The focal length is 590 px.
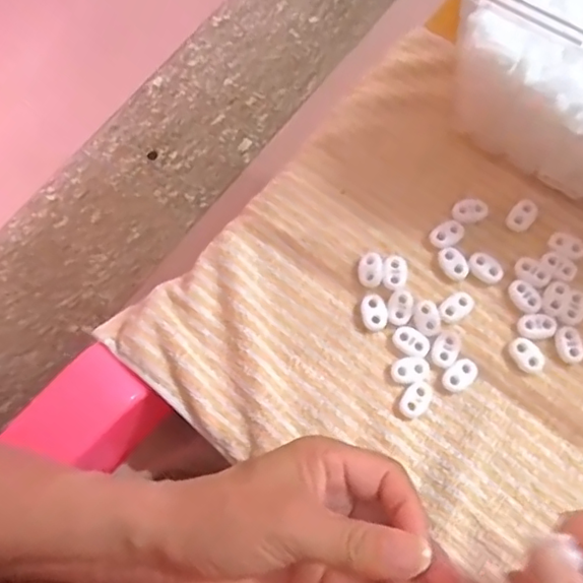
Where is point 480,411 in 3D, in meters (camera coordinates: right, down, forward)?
(0.111, 0.070, 0.345)

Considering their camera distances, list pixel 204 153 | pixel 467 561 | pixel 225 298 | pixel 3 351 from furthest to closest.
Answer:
pixel 204 153, pixel 3 351, pixel 225 298, pixel 467 561

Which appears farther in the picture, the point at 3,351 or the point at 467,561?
the point at 3,351

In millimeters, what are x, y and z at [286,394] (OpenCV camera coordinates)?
(-3, 62, 352)

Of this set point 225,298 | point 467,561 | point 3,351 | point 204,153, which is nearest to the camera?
point 467,561

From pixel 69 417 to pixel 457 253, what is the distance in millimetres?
258

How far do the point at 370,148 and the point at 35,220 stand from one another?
71.4cm

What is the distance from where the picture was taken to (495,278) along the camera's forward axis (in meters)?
0.36

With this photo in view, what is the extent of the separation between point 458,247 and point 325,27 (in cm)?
82.8

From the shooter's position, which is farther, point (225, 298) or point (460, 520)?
point (225, 298)

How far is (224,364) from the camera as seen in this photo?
0.36 m

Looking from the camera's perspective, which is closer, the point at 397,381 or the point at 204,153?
the point at 397,381

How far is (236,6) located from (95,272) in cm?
55.1

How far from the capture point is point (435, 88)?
0.41 meters

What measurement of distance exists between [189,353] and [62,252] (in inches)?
25.73

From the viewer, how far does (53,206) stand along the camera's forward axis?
0.95 m

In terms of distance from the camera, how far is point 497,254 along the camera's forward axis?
369mm

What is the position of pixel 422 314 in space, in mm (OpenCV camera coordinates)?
(80, 14, 360)

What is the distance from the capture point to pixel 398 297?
0.36 m

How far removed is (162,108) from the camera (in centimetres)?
101.3

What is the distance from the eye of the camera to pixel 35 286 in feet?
3.00

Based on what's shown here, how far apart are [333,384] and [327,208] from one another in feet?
0.38

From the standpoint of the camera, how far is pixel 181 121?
1005 millimetres
